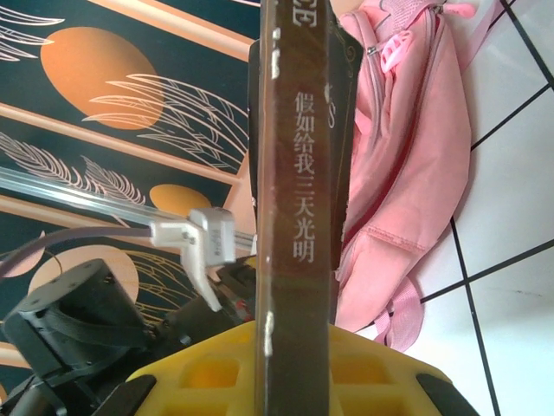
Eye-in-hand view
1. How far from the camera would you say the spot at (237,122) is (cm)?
About 71.2 centimetres
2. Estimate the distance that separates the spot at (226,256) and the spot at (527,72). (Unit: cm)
About 25.7 centimetres
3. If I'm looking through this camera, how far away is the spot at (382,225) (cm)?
About 26.8 centimetres
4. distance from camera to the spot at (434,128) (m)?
About 0.269 metres
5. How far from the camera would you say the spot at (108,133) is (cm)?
About 77.5 centimetres
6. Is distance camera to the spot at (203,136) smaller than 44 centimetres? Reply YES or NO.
NO
